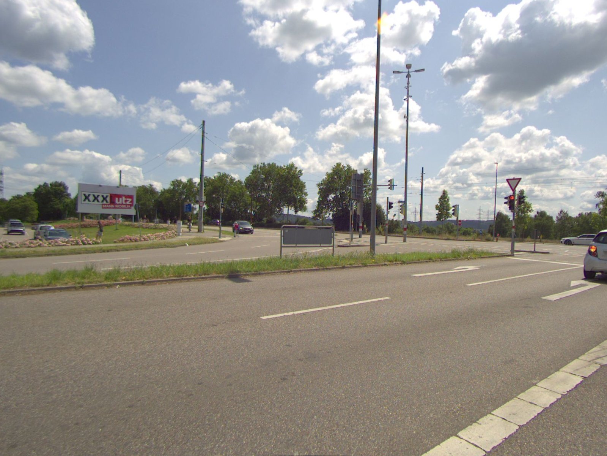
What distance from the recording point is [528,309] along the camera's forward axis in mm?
6620

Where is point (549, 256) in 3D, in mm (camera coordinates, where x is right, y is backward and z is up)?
(11836, -17619, -1324)

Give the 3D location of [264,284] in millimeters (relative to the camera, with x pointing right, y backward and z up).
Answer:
(-826, -8086, -1174)

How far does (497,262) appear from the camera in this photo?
14.0 meters

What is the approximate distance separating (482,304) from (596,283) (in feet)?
17.2

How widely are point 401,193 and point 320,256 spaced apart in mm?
22230

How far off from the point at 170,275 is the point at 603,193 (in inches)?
2462

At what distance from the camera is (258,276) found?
9044 mm

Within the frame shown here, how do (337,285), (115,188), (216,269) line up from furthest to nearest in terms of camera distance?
1. (115,188)
2. (216,269)
3. (337,285)

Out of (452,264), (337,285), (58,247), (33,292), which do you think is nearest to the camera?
(33,292)

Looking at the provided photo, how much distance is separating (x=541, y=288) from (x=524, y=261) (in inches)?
276

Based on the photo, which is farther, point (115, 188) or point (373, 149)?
point (115, 188)

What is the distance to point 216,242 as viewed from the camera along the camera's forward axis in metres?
26.4

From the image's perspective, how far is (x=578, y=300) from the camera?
25.1ft

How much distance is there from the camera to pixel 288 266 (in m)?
10.3

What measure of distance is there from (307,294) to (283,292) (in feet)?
1.58

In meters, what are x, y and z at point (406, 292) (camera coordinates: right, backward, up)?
(2.16, -7.76, -1.30)

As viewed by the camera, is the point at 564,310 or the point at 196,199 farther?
the point at 196,199

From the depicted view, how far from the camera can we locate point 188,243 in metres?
25.7

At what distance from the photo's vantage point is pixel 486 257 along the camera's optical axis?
16.0 meters

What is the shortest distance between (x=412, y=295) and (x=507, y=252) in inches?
539

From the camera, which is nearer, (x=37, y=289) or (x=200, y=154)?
(x=37, y=289)

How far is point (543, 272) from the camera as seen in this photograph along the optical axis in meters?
11.6
